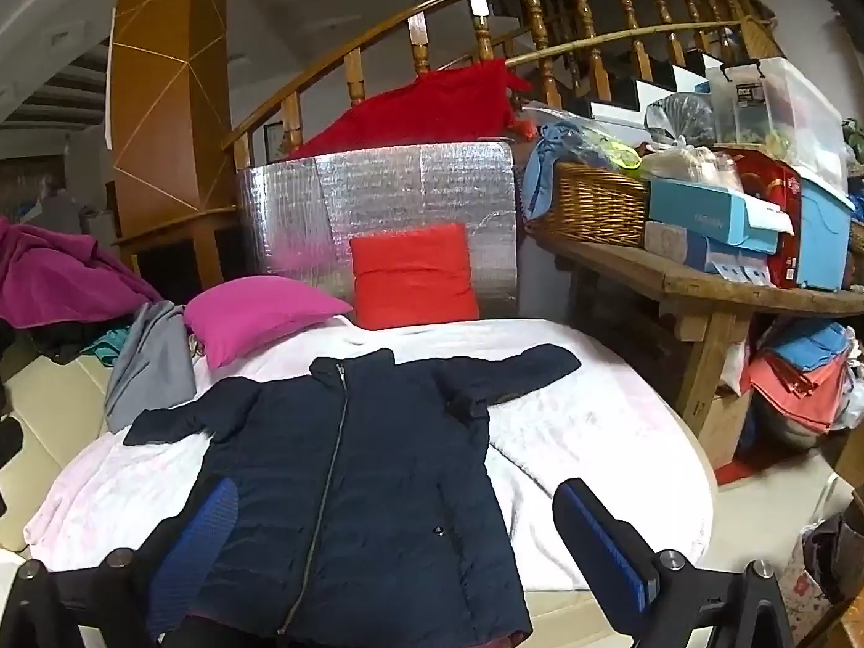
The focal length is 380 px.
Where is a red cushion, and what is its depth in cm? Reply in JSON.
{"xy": [411, 277], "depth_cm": 121.7}
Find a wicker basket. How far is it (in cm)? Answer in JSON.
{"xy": [596, 205], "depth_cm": 82.4}
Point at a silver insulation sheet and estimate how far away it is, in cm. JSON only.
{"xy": [302, 208], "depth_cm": 126.7}
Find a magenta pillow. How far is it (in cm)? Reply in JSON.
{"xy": [237, 317], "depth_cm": 89.0}
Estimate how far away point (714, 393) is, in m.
0.676
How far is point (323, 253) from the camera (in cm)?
134.4
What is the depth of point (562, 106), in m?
1.138
